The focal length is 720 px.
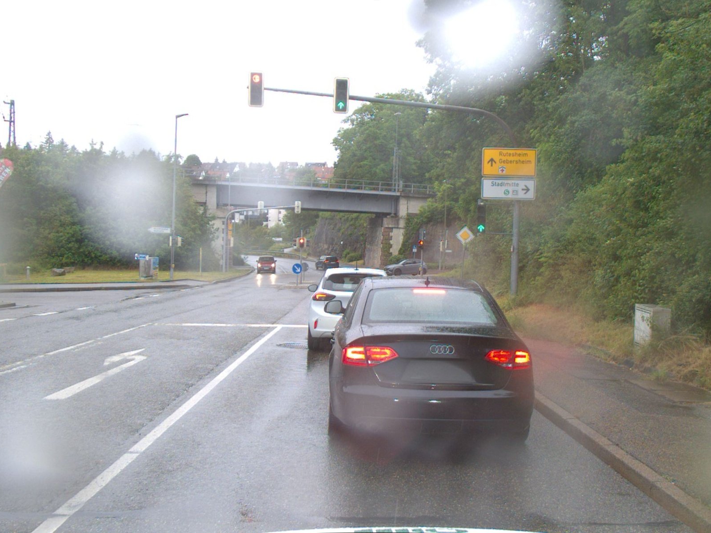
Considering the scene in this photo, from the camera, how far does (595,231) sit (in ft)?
55.6

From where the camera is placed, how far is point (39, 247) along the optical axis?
58.7 m

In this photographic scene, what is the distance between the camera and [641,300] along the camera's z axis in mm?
12859

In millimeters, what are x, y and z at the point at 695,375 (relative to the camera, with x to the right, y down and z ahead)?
(4673, 1437, 9753)

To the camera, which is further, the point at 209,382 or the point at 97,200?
the point at 97,200

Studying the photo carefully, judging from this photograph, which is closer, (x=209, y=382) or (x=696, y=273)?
(x=209, y=382)

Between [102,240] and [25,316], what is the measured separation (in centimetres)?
4175

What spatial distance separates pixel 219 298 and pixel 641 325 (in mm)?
21426

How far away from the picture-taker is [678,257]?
11711mm

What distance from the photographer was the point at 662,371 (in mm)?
9885

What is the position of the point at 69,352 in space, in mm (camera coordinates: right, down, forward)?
(-4777, 1379, 12143)

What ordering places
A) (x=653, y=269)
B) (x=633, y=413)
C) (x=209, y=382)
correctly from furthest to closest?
(x=653, y=269)
(x=209, y=382)
(x=633, y=413)

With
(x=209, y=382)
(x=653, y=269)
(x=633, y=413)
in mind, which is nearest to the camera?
(x=633, y=413)

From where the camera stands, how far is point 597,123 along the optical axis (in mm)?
20197

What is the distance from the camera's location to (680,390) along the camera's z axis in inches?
350

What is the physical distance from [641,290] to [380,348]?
28.4 ft

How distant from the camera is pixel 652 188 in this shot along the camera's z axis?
12863mm

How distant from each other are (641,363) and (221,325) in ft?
33.1

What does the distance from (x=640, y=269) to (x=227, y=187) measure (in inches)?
2662

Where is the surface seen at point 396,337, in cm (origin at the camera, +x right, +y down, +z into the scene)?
(32, 53, 558)

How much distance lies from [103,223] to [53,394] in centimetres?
5606

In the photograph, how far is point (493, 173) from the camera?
69.4 feet

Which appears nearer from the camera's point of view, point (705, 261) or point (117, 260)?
point (705, 261)
